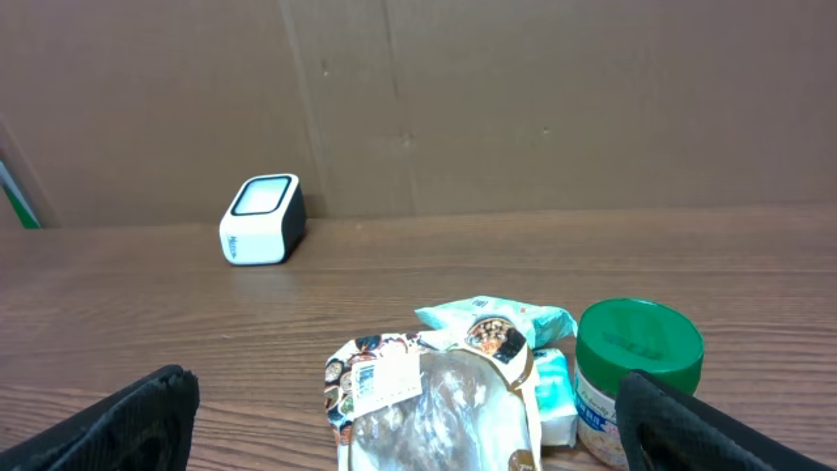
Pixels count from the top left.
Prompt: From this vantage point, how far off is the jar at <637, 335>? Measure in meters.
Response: 0.242 m

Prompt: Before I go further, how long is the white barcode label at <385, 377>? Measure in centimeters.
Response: 4.7 cm

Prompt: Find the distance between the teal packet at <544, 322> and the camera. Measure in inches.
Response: 12.3 in

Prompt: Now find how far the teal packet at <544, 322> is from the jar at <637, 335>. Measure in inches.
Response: 3.1 in

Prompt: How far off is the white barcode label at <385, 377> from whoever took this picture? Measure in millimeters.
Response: 278 mm

